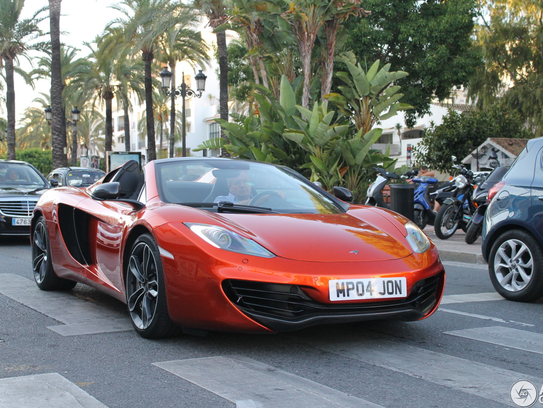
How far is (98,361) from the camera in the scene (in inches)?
152

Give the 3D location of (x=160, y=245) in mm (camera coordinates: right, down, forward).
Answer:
(-704, 260, 4202)

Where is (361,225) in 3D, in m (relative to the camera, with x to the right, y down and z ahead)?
(0.63, 0.15, 4.65)

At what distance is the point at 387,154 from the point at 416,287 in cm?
1004

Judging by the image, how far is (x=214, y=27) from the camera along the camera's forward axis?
19.8m

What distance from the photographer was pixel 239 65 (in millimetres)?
36400

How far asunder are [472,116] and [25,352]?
28.3 m

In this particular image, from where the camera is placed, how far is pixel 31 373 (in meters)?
3.60

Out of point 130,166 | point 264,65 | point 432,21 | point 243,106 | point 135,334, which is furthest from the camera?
point 243,106

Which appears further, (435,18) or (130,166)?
(435,18)

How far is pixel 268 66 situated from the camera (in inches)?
690

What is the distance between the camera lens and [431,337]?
4.46 m

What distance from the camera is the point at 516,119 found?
31.3 metres

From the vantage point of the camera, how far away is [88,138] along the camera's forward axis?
77646 mm

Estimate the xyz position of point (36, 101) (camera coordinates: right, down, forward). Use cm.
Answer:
(-2614, -1142, 7382)

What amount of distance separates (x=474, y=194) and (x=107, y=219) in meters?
7.05

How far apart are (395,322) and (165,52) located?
36.3 m

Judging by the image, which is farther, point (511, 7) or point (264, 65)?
point (511, 7)

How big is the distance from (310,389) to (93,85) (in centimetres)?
4196

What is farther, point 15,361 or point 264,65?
point 264,65

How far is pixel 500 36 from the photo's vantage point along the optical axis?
109ft

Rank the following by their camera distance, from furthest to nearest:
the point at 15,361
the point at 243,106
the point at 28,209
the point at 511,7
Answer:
1. the point at 243,106
2. the point at 511,7
3. the point at 28,209
4. the point at 15,361

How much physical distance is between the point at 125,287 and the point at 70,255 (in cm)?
134
